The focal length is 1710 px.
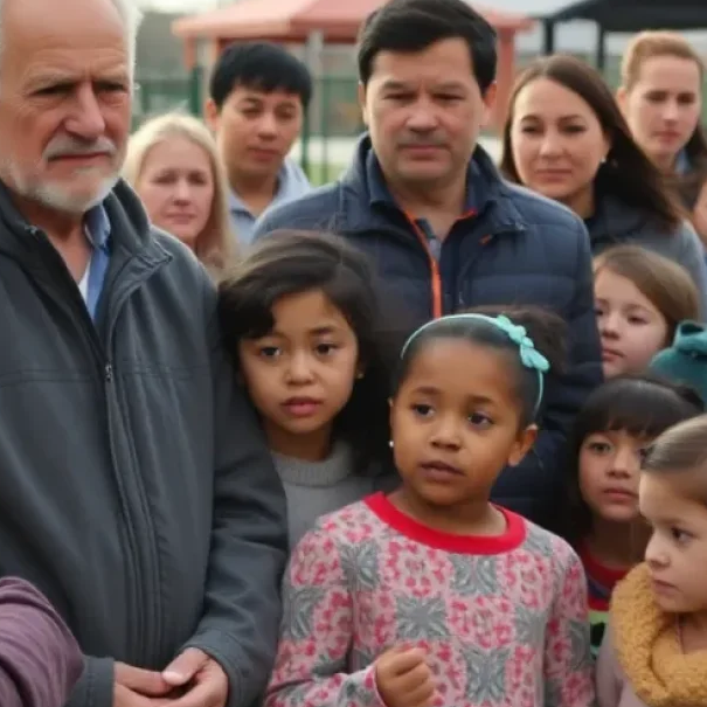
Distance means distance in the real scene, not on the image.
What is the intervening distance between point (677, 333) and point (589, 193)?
984 mm

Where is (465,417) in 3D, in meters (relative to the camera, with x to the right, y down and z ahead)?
(0.23, 0.13, 3.46)

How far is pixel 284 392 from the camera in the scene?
3.42 meters

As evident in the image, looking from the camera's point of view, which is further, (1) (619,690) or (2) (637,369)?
(2) (637,369)

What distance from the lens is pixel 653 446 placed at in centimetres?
356

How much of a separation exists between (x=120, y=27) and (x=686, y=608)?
161 cm

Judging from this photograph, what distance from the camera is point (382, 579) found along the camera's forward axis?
11.0 feet

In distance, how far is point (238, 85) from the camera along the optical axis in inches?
246

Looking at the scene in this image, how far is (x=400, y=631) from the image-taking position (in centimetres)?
332

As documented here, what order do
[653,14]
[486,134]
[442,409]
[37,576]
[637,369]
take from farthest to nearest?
1. [486,134]
2. [653,14]
3. [637,369]
4. [442,409]
5. [37,576]

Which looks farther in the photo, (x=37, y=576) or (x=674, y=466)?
(x=674, y=466)

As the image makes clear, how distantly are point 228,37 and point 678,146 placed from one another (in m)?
22.8

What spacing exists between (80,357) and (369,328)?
31.6 inches

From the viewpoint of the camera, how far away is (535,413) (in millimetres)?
3619

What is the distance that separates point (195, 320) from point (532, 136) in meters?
2.39

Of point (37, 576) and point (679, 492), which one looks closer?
point (37, 576)

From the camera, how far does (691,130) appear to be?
675 cm

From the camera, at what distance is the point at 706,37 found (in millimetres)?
61479

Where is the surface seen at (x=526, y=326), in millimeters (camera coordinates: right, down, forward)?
(385, -60, 3807)

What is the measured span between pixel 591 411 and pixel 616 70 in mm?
33209

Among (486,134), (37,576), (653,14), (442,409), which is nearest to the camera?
(37,576)

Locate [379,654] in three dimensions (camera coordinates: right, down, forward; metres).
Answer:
(0.05, 0.58, 3.32)

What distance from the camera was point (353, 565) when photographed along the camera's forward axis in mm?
3353
